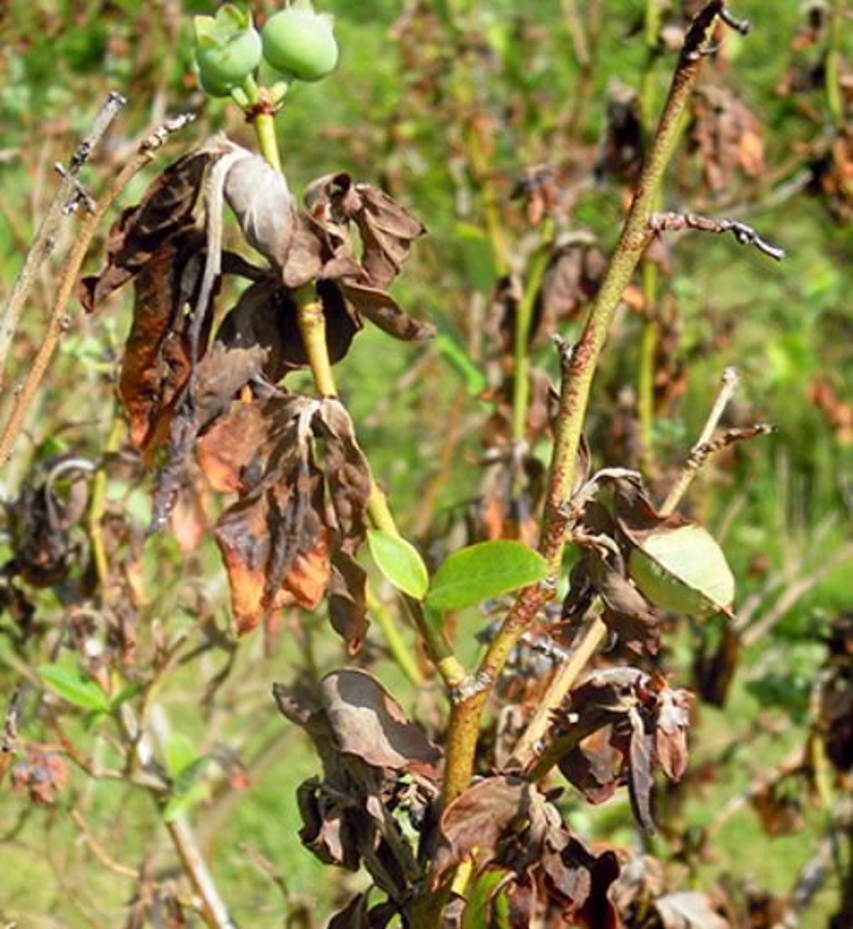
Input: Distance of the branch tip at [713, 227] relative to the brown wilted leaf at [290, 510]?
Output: approx 0.066 meters
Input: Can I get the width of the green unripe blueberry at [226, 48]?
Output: I'd put it at 0.008 meters.
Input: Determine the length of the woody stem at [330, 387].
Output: Maybe 0.081 meters.
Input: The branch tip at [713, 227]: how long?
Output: About 0.018 meters.
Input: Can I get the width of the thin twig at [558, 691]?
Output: Looks like 0.003 meters.
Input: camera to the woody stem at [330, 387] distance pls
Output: Estimated at 0.299 meters.
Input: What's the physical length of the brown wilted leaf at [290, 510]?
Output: around 0.035 meters
